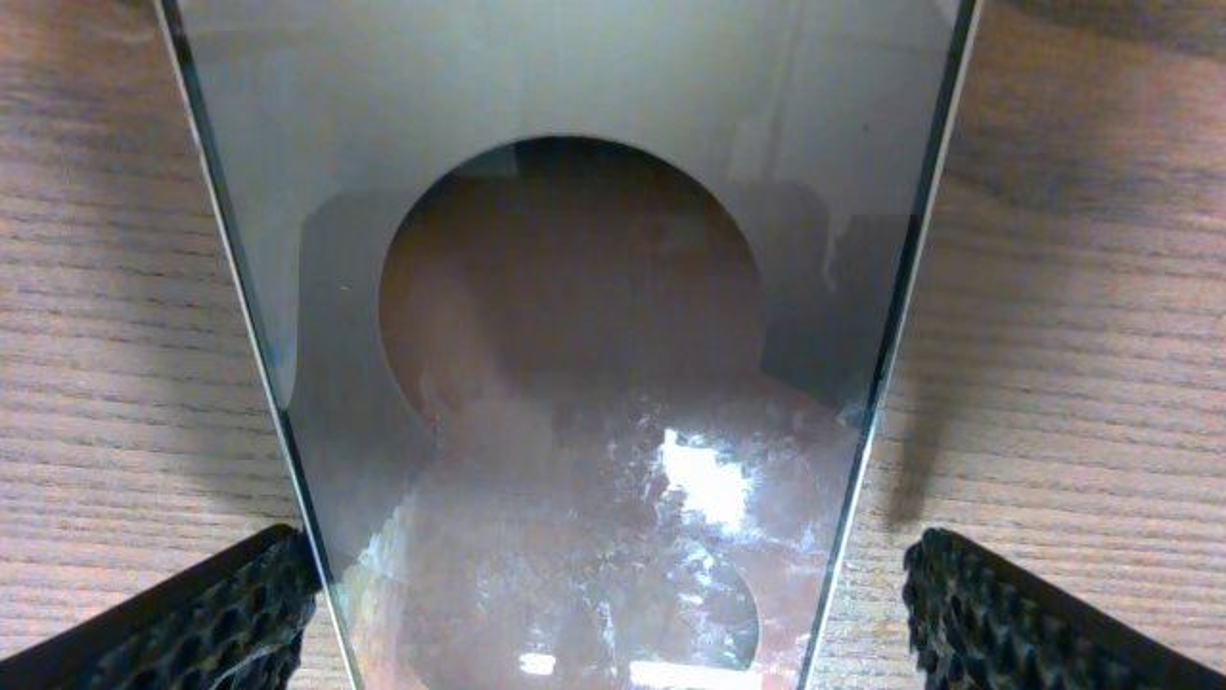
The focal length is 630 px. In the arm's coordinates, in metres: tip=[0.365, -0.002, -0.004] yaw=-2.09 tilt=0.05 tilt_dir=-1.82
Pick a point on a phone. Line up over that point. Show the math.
Phone: at (571, 204)
Going straight down, the gripper lands at: (612, 566)
Gap right in the image ≈ -0.005 m
Gap up in the image ≈ 0.055 m
Image right, in the arm's axes = (cos(yaw), sin(yaw)) = (cos(-2.09), sin(-2.09)) = (-0.496, -0.868)
Image up, in the arm's axes = (-sin(yaw), cos(yaw)) = (0.868, -0.496)
Move = gap right × image right + gap up × image up = -0.005 × (-0.496, -0.868) + 0.055 × (0.868, -0.496) = (0.050, -0.023) m
Target = tip + move = (0.365, -0.002) + (0.050, -0.023) = (0.415, -0.025) m
Distance to move = √(0.050² + (-0.023)²) = 0.055 m
Lined up already (within 0.02 m)? 0.055 ≥ 0.02, so no
